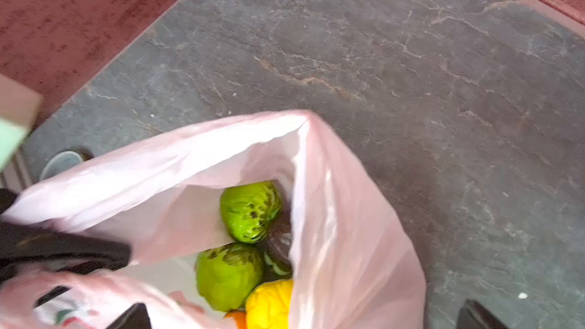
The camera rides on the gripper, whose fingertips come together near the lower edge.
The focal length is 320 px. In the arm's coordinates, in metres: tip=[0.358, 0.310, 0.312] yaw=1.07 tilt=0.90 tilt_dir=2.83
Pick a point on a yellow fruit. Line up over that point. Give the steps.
Yellow fruit: at (274, 301)
Spot straight below the gripper: (357, 297)
Gap right in the picture ≈ -0.055 m
Gap up in the picture ≈ 0.001 m
Picture right, in the arm's axes = (cos(yaw), sin(yaw)) = (cos(1.07), sin(1.07)) = (0.480, 0.877)
Picture up, in the arm's axes = (-sin(yaw), cos(yaw)) = (-0.877, 0.480)
Move = gap right × picture right + gap up × picture up = -0.055 × (0.480, 0.877) + 0.001 × (-0.877, 0.480) = (-0.027, -0.048) m
Goal = tip + move = (0.358, 0.310) + (-0.027, -0.048) = (0.331, 0.262) m
Length of the move = √((-0.027)² + (-0.048)²) = 0.055 m
Lined up already (within 0.02 m)? 0.055 ≥ 0.02, so no
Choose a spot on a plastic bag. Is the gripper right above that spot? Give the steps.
Plastic bag: at (142, 195)
Spot straight below the gripper: (357, 297)
Gap right in the picture ≈ -0.097 m
Gap up in the picture ≈ 0.054 m
Picture right, in the arm's axes = (cos(yaw), sin(yaw)) = (cos(1.07), sin(1.07)) = (0.480, 0.877)
Picture up, in the arm's axes = (-sin(yaw), cos(yaw)) = (-0.877, 0.480)
Move = gap right × picture right + gap up × picture up = -0.097 × (0.480, 0.877) + 0.054 × (-0.877, 0.480) = (-0.094, -0.059) m
Goal = tip + move = (0.358, 0.310) + (-0.094, -0.059) = (0.264, 0.251) m
Length of the move = √((-0.094)² + (-0.059)²) = 0.111 m
Lined up (within 0.02 m)? 0.111 ≥ 0.02, so no
